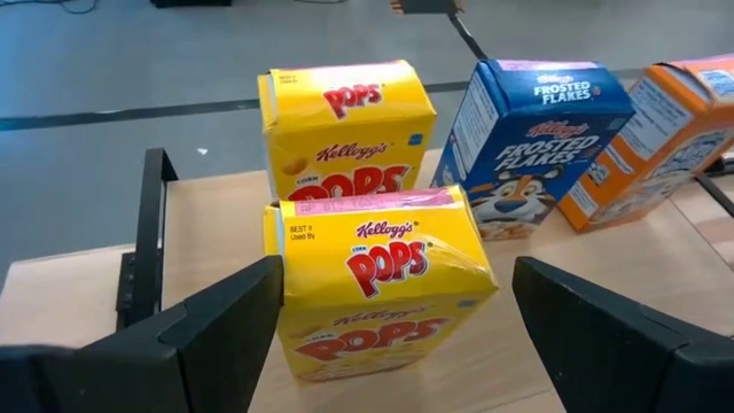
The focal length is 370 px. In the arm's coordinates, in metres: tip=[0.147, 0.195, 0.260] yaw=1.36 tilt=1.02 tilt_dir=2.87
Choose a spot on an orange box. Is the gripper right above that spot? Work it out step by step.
Orange box: at (658, 126)
Going straight down, the gripper lands at: (403, 274)
Offset right in the picture ≈ 0.155 m
Offset up in the picture ≈ 0.113 m
Picture right, in the arm's axes = (cos(yaw), sin(yaw)) = (cos(1.36), sin(1.36)) = (0.209, 0.978)
Picture up, in the arm's axes = (-sin(yaw), cos(yaw)) = (-0.978, 0.209)
Move = offset right × picture right + offset up × picture up = 0.155 × (0.209, 0.978) + 0.113 × (-0.978, 0.209) = (-0.078, 0.175) m
Target = tip + move = (0.147, 0.195) + (-0.078, 0.175) = (0.069, 0.370) m
Length of the move = √((-0.078)² + 0.175²) = 0.192 m
Lined up (within 0.02 m)? 0.192 ≥ 0.02, so no
